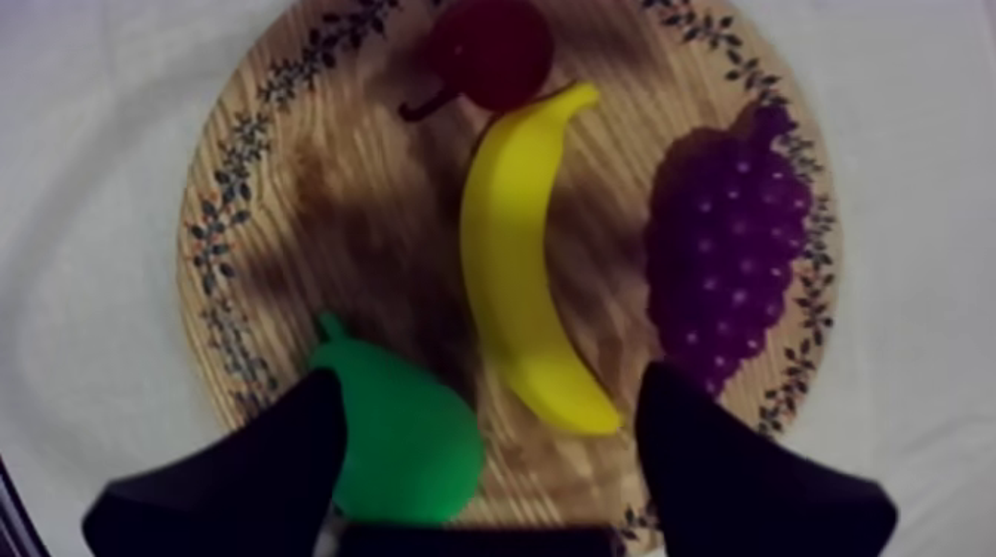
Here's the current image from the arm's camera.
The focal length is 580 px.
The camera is 23.3 centimeters above the tabletop.
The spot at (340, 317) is 0.0 centimeters above the tabletop.
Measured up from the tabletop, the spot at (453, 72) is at 2.4 centimeters.
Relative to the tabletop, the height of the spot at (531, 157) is 2.7 centimeters.
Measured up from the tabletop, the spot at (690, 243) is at 3.5 centimeters.
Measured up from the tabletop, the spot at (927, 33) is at 0.0 centimeters.
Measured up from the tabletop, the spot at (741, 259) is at 4.5 centimeters.
